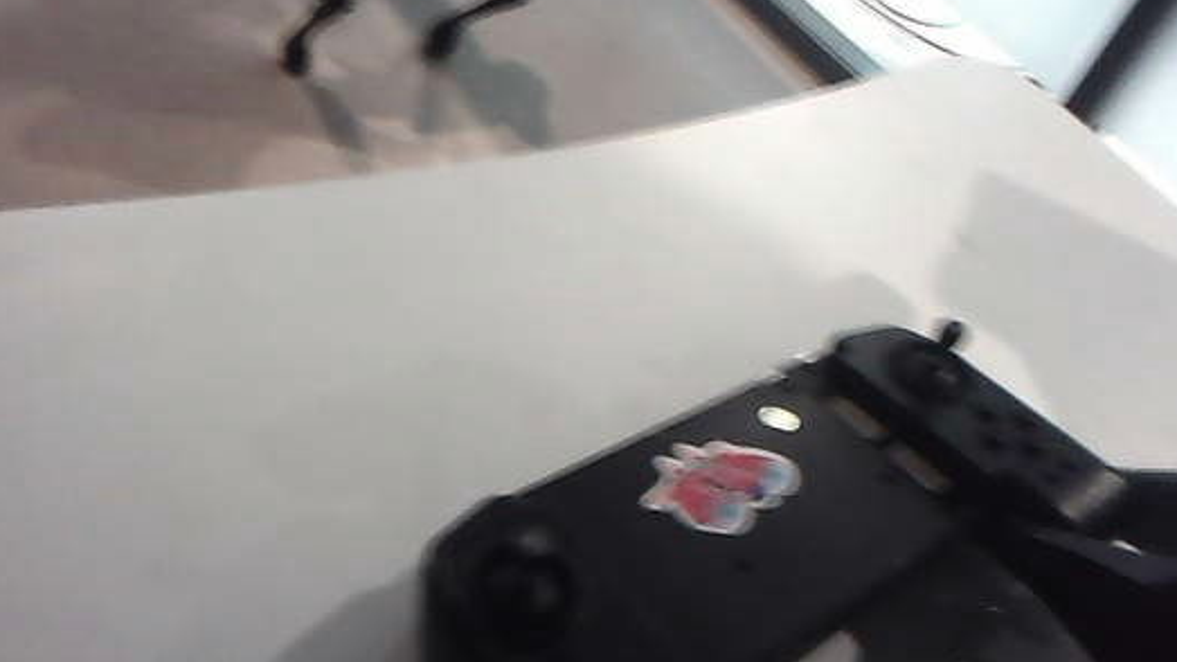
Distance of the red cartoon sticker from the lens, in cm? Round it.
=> 32 centimeters
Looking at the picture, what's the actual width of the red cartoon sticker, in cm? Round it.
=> 4 centimeters
